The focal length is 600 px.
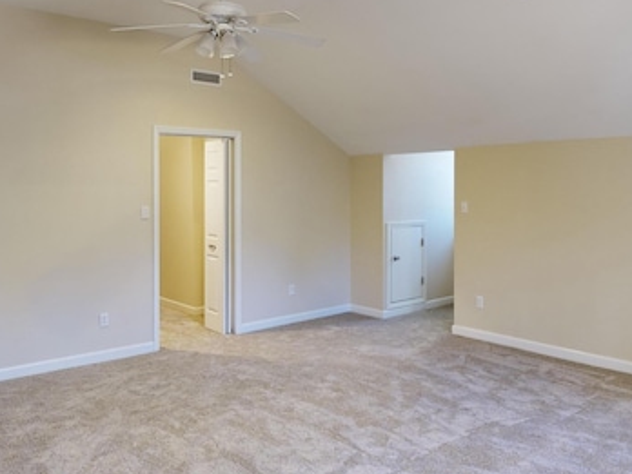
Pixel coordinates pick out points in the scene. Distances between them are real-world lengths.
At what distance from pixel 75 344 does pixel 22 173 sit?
4.85 ft

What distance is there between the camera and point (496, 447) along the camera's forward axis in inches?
136

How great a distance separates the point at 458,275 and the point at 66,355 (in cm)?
360

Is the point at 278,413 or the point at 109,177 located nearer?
the point at 278,413

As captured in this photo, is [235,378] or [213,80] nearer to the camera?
[235,378]

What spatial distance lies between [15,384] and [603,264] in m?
4.72

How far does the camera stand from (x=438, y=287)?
24.6ft

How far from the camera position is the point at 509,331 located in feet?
18.2

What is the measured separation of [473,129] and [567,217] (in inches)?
45.5

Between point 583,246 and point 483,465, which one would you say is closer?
point 483,465

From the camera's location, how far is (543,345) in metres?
5.24

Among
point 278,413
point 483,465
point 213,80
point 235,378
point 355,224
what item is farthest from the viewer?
point 355,224

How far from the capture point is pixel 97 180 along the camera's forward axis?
537 centimetres

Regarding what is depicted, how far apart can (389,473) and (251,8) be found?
10.7 feet

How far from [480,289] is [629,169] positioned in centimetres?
188

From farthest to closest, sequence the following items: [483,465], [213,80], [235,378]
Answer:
[213,80], [235,378], [483,465]

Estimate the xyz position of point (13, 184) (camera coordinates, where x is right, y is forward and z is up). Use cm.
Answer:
(-235, 500, 43)

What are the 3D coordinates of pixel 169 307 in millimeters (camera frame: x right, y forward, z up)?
(-1761, 7739, -849)

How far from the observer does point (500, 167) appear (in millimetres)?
5481

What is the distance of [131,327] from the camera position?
567 cm

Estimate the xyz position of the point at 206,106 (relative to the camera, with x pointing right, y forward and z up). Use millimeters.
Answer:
(-1054, 5933, 1290)

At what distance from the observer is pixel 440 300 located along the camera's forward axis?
750 centimetres

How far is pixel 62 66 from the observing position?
16.8 feet
